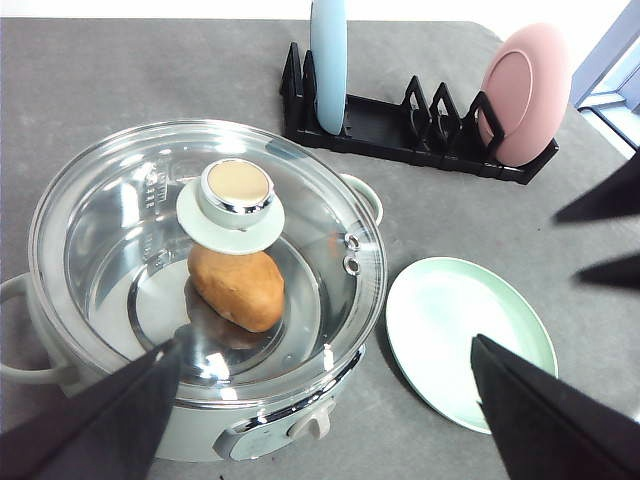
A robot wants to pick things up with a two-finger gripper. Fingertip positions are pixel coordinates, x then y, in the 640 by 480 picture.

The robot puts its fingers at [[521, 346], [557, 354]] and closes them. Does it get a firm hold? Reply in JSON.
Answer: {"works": true}

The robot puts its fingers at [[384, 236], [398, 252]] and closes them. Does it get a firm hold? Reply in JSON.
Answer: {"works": false, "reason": "misses"}

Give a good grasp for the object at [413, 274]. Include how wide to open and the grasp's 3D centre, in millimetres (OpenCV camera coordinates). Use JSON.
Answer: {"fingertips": [[403, 266], [417, 283]], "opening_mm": 27, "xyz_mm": [93, 43, 546]}

